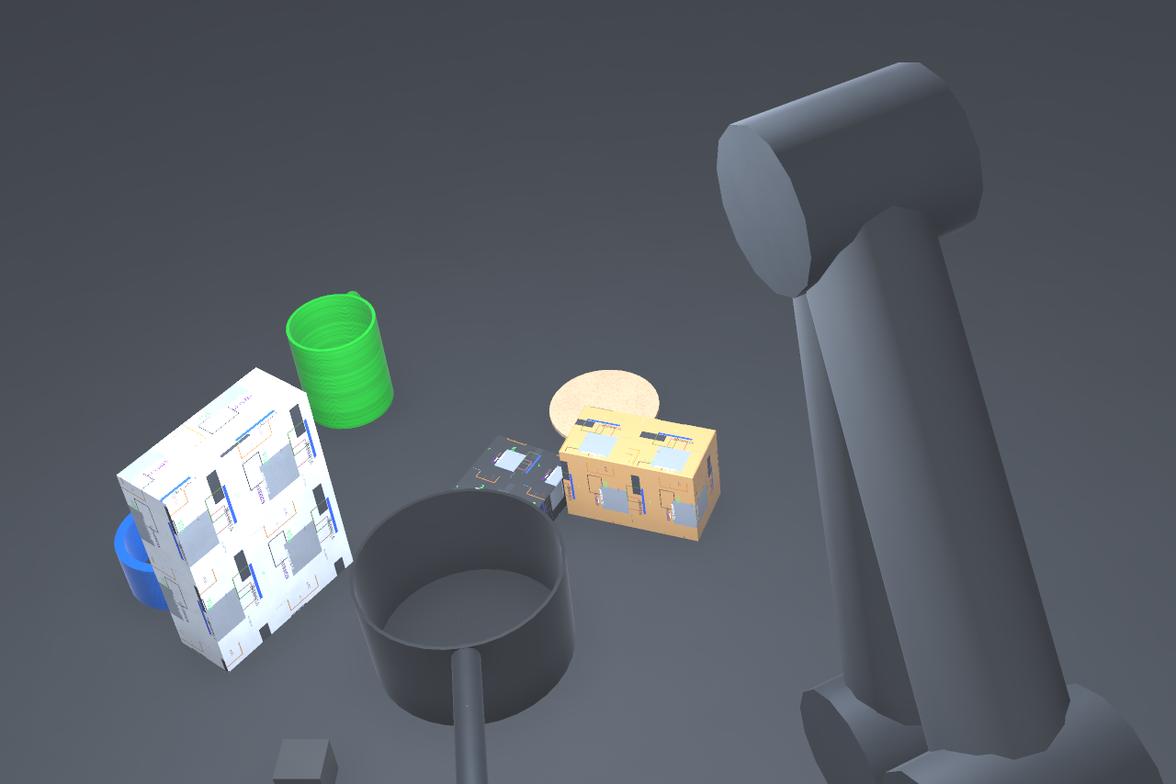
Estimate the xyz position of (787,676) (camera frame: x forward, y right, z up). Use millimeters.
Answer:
(1359, 156, -222)

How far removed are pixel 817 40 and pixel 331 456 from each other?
2.752 feet

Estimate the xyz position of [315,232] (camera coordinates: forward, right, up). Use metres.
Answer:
(1.877, -0.294, 0.172)

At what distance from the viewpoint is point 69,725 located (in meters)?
1.396

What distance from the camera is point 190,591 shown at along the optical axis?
1.366m

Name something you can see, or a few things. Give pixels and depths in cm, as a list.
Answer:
- pot [464,596]: 145.2 cm

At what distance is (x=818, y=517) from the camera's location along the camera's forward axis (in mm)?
1484

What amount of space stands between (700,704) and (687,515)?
178 millimetres

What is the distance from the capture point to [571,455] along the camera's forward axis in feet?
4.805

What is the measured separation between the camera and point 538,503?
58.35 inches

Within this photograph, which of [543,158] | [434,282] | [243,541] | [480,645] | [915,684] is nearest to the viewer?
[915,684]

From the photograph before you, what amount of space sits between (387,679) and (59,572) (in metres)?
0.356

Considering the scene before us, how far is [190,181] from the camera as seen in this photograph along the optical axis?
77.88 inches

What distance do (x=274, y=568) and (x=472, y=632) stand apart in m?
0.170

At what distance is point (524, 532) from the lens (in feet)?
4.676

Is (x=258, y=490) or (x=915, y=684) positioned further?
(x=258, y=490)

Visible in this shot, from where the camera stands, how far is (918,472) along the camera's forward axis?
32.26 inches
